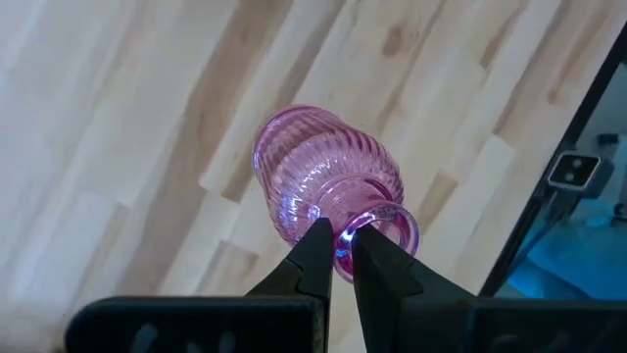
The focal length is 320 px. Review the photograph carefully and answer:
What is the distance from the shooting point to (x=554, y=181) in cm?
37.6

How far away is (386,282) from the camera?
6.5cm

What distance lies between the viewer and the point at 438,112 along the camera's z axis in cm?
35.5

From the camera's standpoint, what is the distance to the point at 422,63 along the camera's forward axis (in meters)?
0.343

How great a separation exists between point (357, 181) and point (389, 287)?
0.058 m

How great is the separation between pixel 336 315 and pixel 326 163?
0.951 feet

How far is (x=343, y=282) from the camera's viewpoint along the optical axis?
0.360m

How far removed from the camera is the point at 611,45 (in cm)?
39.2

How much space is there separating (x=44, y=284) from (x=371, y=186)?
34.2 centimetres

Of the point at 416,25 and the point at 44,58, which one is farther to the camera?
the point at 416,25

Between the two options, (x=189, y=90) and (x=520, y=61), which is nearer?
(x=189, y=90)

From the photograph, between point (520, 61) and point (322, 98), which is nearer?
point (322, 98)

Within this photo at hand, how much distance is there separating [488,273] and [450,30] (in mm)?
295

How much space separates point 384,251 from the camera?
0.080 meters

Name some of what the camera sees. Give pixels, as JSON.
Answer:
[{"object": "pink glass vase", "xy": [318, 176]}]

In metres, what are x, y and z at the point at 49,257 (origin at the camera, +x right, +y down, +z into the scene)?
(-0.248, 0.073, 0.293)

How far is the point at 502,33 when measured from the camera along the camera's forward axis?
0.358 meters

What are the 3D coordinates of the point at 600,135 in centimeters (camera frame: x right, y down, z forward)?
(136.4, -20.7, 150.4)
